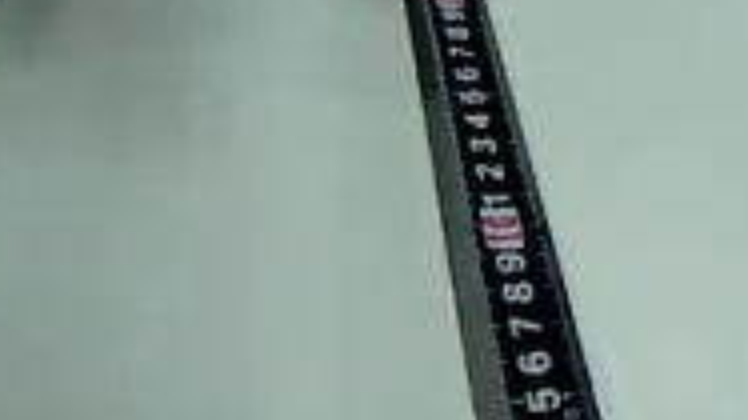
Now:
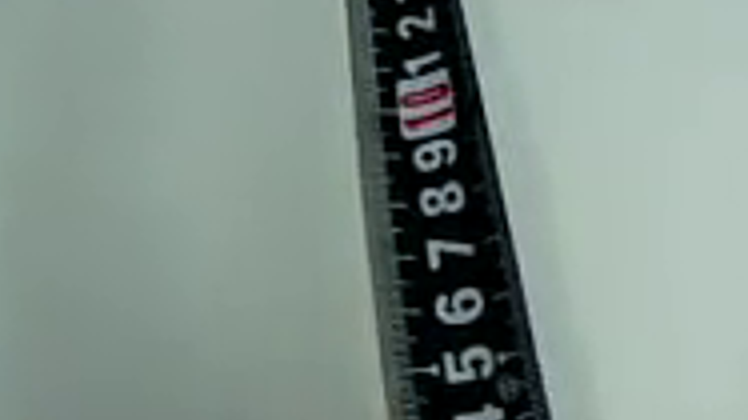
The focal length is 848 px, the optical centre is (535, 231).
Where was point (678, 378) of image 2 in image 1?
[672, 394]
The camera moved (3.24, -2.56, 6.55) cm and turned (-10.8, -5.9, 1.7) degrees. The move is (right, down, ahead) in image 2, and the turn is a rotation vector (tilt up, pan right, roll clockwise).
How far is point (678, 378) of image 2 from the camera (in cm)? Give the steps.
Same point in image 1: (672, 394)
Lens distortion: small
Without the rotation = (672, 394) rotated by (10.8, 5.9, -1.7) degrees = (763, 228)
Parallax in y = 228 − 378 = -150 px
Pixels from centre = 228 − 231 = -3 px
Depth = (focal length × move down − pixels from centre × move ahead) ÷ parallax = (848 × (-2.56) − (-3) × 6.55) ÷ (-150) = (-2170.88 − (-19.65)) ÷ (-150) = -2151.23 ÷ (-150) = 14.3 cm
